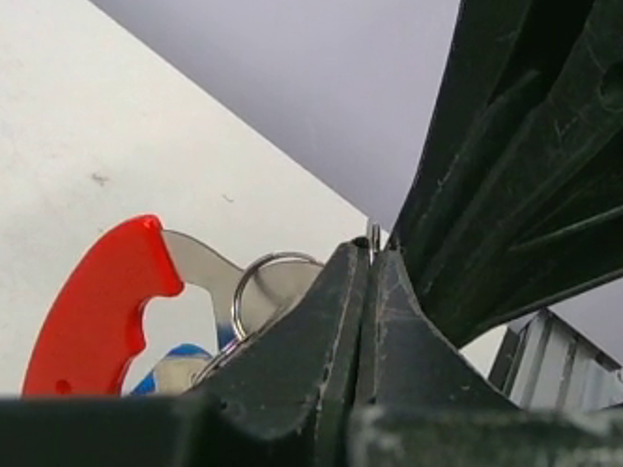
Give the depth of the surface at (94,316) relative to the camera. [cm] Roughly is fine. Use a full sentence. The photo places the surface at (94,316) at a depth of 19 cm.
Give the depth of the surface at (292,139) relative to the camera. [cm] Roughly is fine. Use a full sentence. The photo places the surface at (292,139) at a depth of 73 cm.
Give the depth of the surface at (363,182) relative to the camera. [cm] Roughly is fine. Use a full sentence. The photo places the surface at (363,182) at a depth of 71 cm.
